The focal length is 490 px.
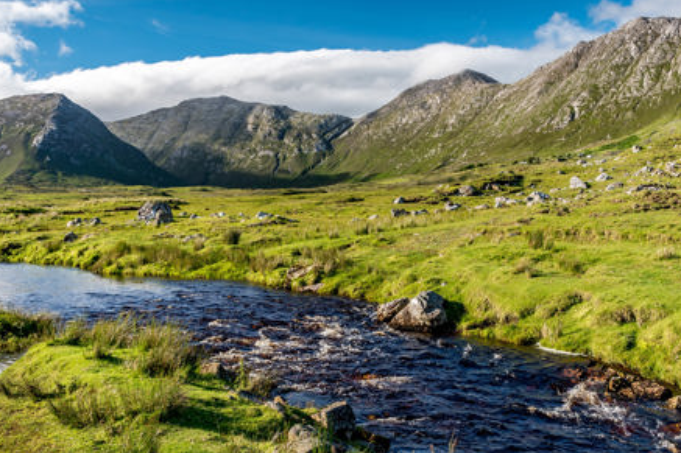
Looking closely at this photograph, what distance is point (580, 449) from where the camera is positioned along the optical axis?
15.3 metres

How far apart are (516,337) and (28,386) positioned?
22025 mm

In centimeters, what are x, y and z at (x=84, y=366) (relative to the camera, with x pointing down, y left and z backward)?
(455, 821, -1772)

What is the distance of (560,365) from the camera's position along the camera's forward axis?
22679mm

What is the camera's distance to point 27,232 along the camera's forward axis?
84943 mm

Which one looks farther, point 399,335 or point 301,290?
point 301,290

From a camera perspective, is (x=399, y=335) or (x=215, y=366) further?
(x=399, y=335)

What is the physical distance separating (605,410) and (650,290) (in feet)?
37.0

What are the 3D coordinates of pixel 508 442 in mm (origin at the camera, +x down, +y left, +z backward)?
(7126, -5619, -15941)

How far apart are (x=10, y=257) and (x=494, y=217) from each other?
62.8 m

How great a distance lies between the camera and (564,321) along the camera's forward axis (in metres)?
26.1

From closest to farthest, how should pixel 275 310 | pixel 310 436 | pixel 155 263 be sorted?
pixel 310 436
pixel 275 310
pixel 155 263

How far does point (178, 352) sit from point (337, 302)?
66.6 feet

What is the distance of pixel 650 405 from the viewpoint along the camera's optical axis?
59.0 feet

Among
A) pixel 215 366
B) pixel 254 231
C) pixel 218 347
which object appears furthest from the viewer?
pixel 254 231

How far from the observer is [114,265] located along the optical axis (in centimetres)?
5871

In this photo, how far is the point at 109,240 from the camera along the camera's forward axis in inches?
2752

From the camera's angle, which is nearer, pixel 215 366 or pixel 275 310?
pixel 215 366

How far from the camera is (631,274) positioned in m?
28.9

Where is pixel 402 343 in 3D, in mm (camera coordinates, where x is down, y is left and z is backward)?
(6551, -3671, -27680)

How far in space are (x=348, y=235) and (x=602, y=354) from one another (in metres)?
38.2

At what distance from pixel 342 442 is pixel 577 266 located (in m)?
25.2

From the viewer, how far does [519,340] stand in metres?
26.8
